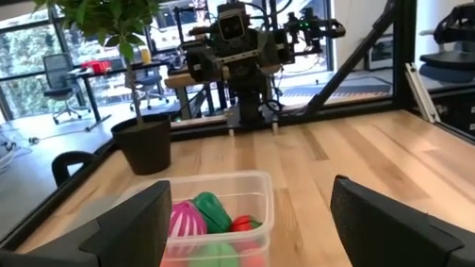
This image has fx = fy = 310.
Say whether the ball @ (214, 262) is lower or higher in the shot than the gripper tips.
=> The ball @ (214, 262) is lower in the shot.
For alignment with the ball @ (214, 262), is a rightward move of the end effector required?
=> no
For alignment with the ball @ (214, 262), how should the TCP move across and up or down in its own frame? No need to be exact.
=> Shift 1in left and 6in down.
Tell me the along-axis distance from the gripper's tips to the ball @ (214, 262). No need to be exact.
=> 5in or so.
